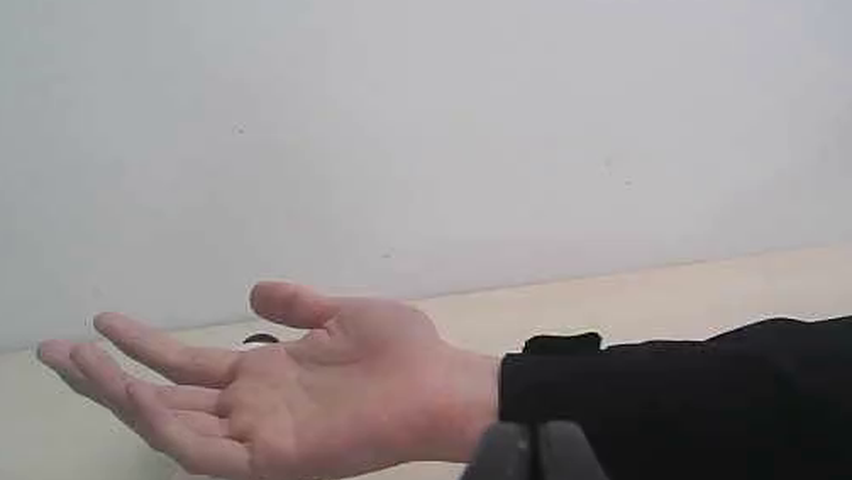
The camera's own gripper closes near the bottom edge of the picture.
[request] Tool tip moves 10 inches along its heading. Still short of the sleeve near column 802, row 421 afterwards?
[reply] No
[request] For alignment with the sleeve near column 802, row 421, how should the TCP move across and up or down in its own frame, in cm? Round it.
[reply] Right: 10 centimeters / down: 10 centimeters
